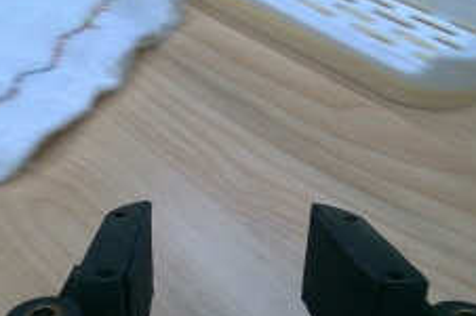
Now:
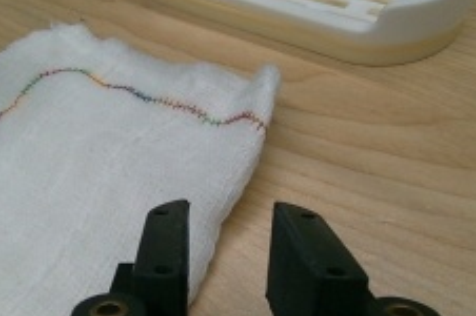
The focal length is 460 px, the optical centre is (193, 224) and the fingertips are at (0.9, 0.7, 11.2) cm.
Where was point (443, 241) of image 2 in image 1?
[474, 287]
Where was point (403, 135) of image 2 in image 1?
[439, 180]
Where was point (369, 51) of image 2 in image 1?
[412, 93]
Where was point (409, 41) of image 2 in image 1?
[450, 90]
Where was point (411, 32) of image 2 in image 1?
[454, 83]
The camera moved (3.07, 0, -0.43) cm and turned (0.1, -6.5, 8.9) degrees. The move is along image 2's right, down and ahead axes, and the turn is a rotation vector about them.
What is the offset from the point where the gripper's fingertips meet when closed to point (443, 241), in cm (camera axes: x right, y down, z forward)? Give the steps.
In image 1: (474, 287)
Lens distortion: small
Corrected for the turn = (474, 287) rotated by (-0.1, 6.5, -8.9) degrees = (558, 241)
Shift in x = 558 - 443 = 115 px
Pixels from centre = 558 - 193 = 365 px
Depth = (focal length * move right - pixels from centre * move ahead) / shift = (460 * 3.07 - 365 * (-0.43)) / 115 = (1412.2 - (-156.95)) / 115 = 1569.15 / 115 = 13.6 cm
Right of the camera = (x - centre x) * depth / focal length = (443 - 193) * 13.6 / 460 = 7.4 cm
Down from the camera = (y - centre y) * depth / focal length = (241 - 224) * 13.6 / 460 = 0.5 cm
Offset = (right, down, depth) - fingertips = (7.4, 0.5, 13.6) - (0.9, 0.7, 11.2) = (6.5, -0.2, 2.4) cm
Would the fingertips close on that exact spot? no
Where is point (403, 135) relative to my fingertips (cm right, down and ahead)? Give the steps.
In image 1: (439, 180)
Lens distortion: small
Corrected for the turn = (439, 180) rotated by (-0.1, 6.5, -8.9) degrees = (500, 133)
Shift in x = 500 - 403 = 97 px
Pixels from centre = 500 - 193 = 307 px
Depth = (focal length * move right - pixels from centre * move ahead) / shift = (460 * 3.07 - 307 * (-0.43)) / 97 = (1412.2 - (-132.01)) / 97 = 1544.21 / 97 = 15.9 cm
Right of the camera = (x - centre x) * depth / focal length = (403 - 193) * 15.9 / 460 = 7.3 cm
Down from the camera = (y - centre y) * depth / focal length = (135 - 224) * 15.9 / 460 = -3.1 cm
Offset = (right, down, depth) - fingertips = (7.3, -3.1, 15.9) - (0.9, 0.7, 11.2) = (6.4, -3.8, 4.7) cm
Would the fingertips close on that exact spot? no
